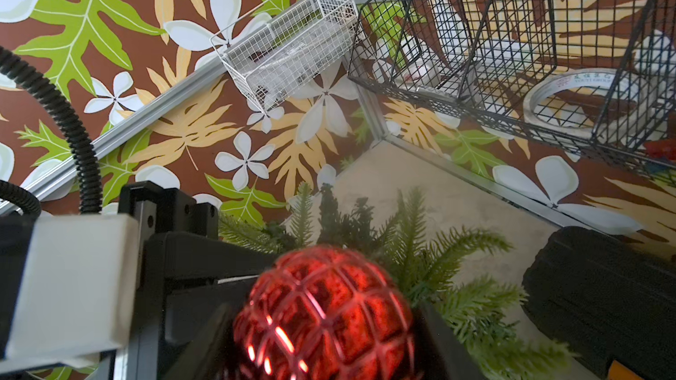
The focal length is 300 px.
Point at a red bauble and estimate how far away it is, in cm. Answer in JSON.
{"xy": [323, 336], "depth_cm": 6.7}
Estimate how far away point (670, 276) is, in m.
0.336
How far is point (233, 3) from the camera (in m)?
0.636
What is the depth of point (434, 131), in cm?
71.0
